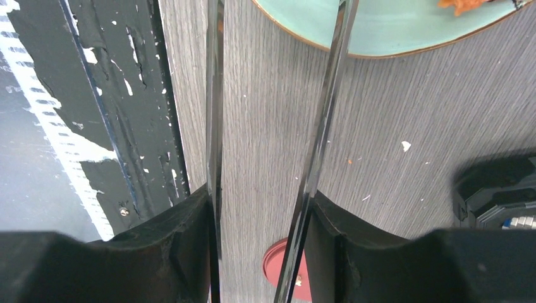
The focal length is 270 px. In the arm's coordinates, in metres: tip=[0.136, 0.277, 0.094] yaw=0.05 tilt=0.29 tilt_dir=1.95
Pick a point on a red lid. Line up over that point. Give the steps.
Red lid: at (272, 260)
Going straight down, the gripper lands at: (270, 116)
Error right in the image ~ 0.004 m
Error up in the image ~ -0.191 m
Image right, in the arm's axes = (cos(yaw), sin(yaw)) = (cos(0.05), sin(0.05)) = (0.999, 0.050)
Image up, in the arm's axes = (-sin(yaw), cos(yaw)) = (-0.050, 0.999)
Move = error right * image right + error up * image up = 0.004 * (0.999, 0.050) + (-0.191) * (-0.050, 0.999) = (0.014, -0.191) m
New position = tip + move = (0.136, 0.277) + (0.014, -0.191) = (0.150, 0.086) m
Length of the move = sqrt(0.014**2 + (-0.191)**2) = 0.192 m
Lined up to begin with (within 0.02 m)? 0.192 >= 0.02, so no
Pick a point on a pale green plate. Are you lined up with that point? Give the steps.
Pale green plate: at (401, 26)
Going straight down, the gripper lands at: (270, 116)
Error right in the image ~ 0.075 m
Error up in the image ~ 0.072 m
Image right, in the arm's axes = (cos(yaw), sin(yaw)) = (cos(0.05), sin(0.05)) = (0.999, 0.050)
Image up, in the arm's axes = (-sin(yaw), cos(yaw)) = (-0.050, 0.999)
Move = error right * image right + error up * image up = 0.075 * (0.999, 0.050) + 0.072 * (-0.050, 0.999) = (0.071, 0.076) m
New position = tip + move = (0.136, 0.277) + (0.071, 0.076) = (0.207, 0.353) m
Length of the move = sqrt(0.071**2 + 0.076**2) = 0.104 m
Lined up (within 0.02 m)? 0.104 >= 0.02, so no
